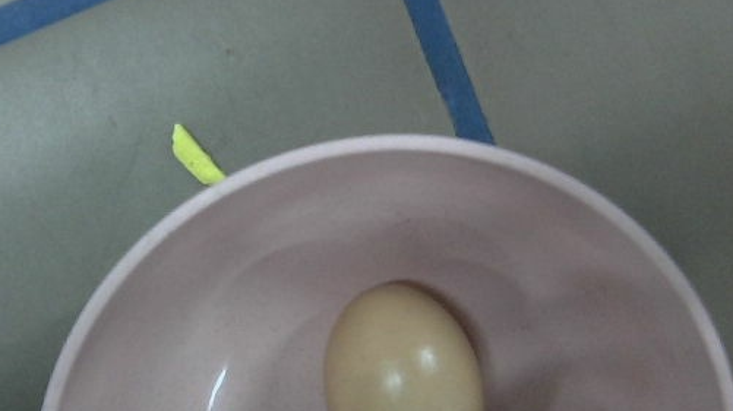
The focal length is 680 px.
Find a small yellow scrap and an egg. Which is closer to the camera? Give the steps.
Small yellow scrap: at (192, 155), depth ≈ 19.6 cm
Egg: at (403, 385), depth ≈ 17.5 cm
Depths: 17.5 < 19.6
Answer: egg
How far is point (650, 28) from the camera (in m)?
0.199
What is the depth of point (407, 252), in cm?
18.4
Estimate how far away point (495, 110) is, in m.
0.200
